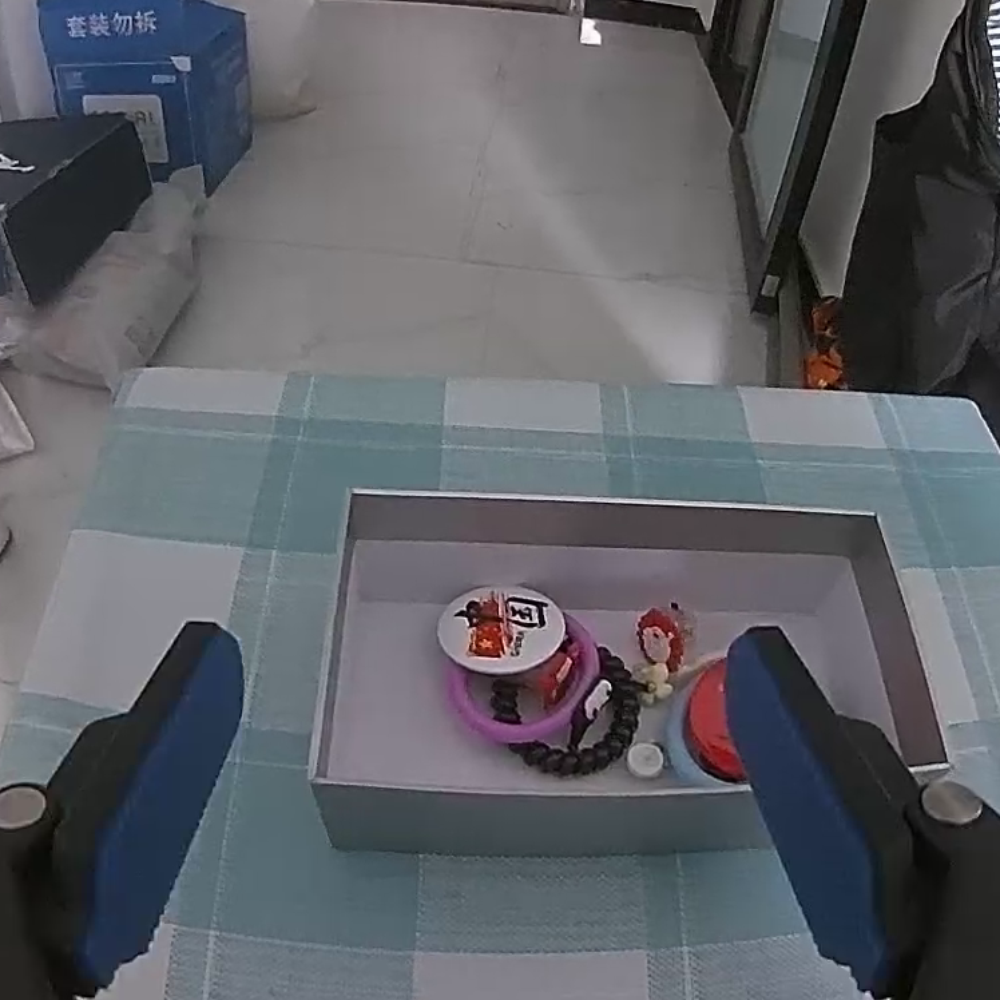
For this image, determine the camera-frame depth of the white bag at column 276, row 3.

131.8 centimetres

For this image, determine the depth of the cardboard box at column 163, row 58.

112.0 centimetres

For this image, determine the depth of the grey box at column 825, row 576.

28.1 centimetres

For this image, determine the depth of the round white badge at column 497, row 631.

26.5 centimetres

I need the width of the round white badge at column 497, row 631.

4.2 centimetres

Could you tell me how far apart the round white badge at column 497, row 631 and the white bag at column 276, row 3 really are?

140.5 centimetres

